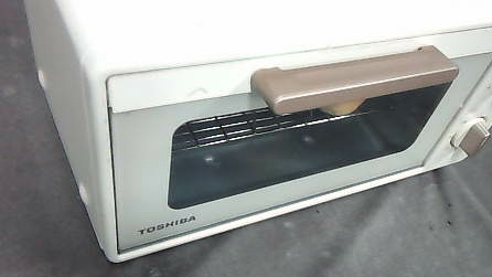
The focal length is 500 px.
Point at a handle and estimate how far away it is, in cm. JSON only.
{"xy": [320, 86], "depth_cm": 27.2}
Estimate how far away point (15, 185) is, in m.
0.405
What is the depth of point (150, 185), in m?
0.311
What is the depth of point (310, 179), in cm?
40.9
